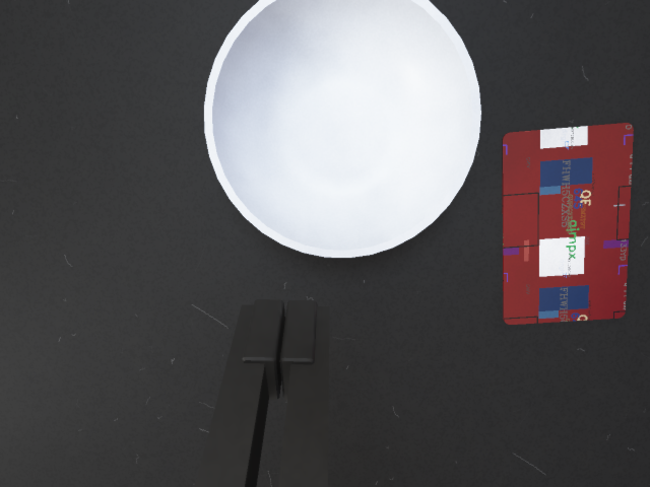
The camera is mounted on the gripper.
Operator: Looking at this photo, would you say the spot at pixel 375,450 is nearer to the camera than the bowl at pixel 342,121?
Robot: no
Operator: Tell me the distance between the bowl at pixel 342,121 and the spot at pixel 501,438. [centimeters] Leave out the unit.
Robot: 16.8
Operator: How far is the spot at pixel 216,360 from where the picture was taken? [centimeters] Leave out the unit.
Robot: 18.7
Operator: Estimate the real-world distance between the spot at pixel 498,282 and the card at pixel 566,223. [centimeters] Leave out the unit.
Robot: 3.8
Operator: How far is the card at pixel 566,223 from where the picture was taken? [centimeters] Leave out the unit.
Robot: 17.1
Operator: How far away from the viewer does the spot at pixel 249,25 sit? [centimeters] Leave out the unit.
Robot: 13.8
